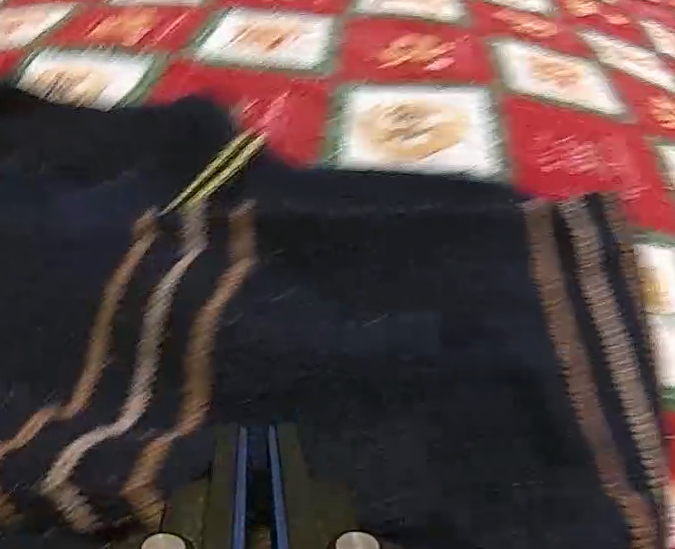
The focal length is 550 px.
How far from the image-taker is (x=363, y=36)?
1.138 ft

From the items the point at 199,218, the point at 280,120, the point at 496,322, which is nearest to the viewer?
the point at 496,322

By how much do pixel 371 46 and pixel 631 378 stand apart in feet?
0.864

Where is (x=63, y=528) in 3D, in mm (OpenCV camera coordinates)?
(-73, 69, 123)

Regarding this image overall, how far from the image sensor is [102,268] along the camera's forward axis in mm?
181

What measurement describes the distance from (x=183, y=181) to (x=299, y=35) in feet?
0.597

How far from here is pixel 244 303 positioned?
0.176 metres

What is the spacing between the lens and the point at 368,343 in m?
0.170

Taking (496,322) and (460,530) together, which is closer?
(460,530)

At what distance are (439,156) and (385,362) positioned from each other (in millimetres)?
130

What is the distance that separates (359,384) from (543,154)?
176 mm

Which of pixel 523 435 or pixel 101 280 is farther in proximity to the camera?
pixel 101 280

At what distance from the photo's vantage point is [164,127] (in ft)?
0.761

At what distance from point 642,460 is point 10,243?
234 millimetres

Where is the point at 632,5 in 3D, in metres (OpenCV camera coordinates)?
(0.347, -0.301, 0.501)

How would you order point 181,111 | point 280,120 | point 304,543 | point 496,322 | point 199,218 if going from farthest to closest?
point 280,120
point 181,111
point 199,218
point 496,322
point 304,543

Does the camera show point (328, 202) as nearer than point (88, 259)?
No

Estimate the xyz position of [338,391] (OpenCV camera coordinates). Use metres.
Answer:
(0.001, 0.034, 0.159)

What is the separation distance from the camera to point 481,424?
15.3 cm

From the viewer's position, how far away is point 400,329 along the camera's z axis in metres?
0.174

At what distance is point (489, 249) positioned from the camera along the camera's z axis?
0.193 meters

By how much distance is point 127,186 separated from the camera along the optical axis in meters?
0.216

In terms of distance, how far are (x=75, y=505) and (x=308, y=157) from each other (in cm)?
18.9
